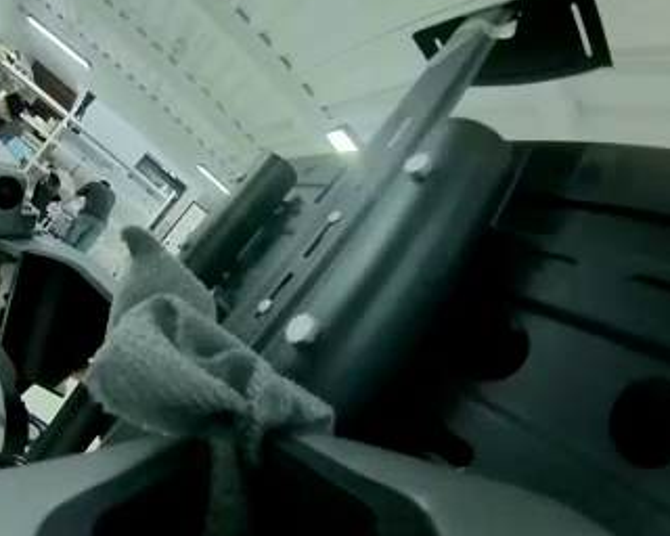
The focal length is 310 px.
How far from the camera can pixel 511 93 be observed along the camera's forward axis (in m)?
1.443

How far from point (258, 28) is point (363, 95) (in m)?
0.903

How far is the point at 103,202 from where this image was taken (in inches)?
119.65

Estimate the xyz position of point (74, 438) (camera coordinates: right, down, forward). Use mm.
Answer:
(-248, 177, 221)

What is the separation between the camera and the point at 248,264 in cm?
28.9

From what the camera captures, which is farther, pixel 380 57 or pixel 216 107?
pixel 216 107

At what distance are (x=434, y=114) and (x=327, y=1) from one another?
1.847 m

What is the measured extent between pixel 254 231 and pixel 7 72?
559.4cm

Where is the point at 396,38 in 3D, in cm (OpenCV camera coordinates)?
(39.2, -122.1, 153.1)

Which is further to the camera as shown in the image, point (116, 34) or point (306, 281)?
point (116, 34)

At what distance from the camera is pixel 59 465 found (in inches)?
1.89

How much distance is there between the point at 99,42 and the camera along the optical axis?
301.2 centimetres

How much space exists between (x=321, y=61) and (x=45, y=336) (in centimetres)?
234.5

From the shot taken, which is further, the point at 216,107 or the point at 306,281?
the point at 216,107

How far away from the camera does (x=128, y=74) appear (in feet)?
11.653

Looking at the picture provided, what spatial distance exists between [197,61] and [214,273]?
334.5 cm

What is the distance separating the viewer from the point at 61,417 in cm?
22.3

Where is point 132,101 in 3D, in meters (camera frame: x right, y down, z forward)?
(-2.972, -2.632, 3.834)

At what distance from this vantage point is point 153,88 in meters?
3.601

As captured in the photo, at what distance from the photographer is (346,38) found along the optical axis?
1686mm

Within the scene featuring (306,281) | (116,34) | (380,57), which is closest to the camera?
(306,281)

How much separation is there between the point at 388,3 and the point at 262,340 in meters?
1.821

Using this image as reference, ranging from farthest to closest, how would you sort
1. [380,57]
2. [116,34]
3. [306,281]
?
[116,34] > [380,57] > [306,281]
